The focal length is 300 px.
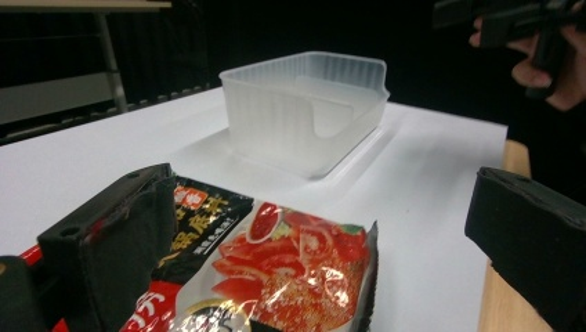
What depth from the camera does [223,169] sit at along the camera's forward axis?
1.098ft

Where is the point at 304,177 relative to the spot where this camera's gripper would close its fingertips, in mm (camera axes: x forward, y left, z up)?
(212, -3, -5)

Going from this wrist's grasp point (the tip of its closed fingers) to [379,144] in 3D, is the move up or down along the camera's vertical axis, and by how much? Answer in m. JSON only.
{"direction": "up", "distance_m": 0.037}

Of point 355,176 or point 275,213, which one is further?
point 355,176

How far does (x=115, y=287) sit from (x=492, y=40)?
0.286 meters

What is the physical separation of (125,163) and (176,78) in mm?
2482

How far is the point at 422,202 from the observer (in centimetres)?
29.5

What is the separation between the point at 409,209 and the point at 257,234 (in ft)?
0.511

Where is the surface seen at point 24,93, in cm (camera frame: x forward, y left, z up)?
(138.1, 124.8, 33.8)

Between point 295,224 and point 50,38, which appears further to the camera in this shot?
point 50,38

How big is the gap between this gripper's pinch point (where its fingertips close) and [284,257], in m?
0.078

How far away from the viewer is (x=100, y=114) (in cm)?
209.7

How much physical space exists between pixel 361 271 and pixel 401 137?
0.986ft

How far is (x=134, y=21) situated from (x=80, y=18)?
0.626 meters

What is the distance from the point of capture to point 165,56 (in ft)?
7.877

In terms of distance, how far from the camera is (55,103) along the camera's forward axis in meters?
1.497

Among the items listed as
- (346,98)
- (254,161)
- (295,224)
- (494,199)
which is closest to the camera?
(494,199)

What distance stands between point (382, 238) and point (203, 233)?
14.2 cm

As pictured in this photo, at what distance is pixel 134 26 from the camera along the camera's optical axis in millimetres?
2138

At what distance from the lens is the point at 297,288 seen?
0.155 metres

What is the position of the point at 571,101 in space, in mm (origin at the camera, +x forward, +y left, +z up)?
(301, -281, 65)

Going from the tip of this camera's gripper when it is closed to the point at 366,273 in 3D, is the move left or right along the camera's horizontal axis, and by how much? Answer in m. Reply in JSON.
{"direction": "right", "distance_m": 0.033}

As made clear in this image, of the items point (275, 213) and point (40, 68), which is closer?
point (275, 213)

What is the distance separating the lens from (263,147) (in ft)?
1.100

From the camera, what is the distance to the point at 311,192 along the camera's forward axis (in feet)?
0.988

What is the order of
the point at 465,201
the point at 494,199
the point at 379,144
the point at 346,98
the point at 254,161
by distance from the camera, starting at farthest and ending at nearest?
the point at 346,98, the point at 379,144, the point at 254,161, the point at 465,201, the point at 494,199

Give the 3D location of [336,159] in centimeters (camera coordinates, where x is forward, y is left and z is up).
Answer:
(33.6, -4.8, 0.7)
